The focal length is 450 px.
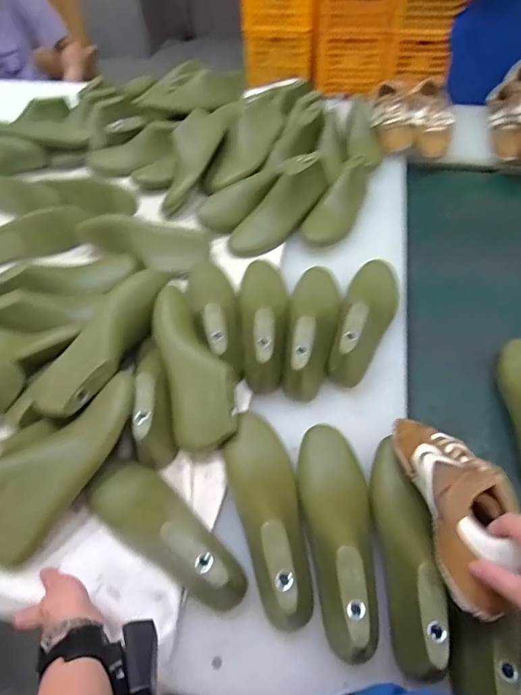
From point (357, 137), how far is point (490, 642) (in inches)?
38.14

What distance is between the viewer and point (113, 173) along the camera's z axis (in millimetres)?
1033

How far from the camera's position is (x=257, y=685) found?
469mm

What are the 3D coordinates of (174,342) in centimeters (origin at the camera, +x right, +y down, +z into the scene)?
(-11.9, -0.7, 62.6)

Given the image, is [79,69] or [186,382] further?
[79,69]

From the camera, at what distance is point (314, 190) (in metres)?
0.87

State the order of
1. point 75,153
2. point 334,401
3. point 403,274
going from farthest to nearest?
point 75,153 → point 403,274 → point 334,401

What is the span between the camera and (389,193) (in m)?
0.96

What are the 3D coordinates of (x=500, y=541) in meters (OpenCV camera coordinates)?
(0.200, 0.162, 0.378)

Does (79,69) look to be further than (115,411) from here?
Yes

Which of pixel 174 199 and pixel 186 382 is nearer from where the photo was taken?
pixel 186 382

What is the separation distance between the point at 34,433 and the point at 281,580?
355mm

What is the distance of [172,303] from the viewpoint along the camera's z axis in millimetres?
654

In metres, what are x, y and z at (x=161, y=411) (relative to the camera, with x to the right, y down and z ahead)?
(-0.130, 0.084, 0.596)

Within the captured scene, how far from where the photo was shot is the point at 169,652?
47.8 cm

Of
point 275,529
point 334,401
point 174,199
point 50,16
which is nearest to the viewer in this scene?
point 275,529

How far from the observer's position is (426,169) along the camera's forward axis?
101.7cm

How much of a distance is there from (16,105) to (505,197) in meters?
1.39

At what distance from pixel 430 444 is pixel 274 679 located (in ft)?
0.98

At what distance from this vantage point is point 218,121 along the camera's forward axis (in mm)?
960

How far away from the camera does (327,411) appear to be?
2.161ft

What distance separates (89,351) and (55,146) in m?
0.70

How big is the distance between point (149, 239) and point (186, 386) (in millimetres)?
339
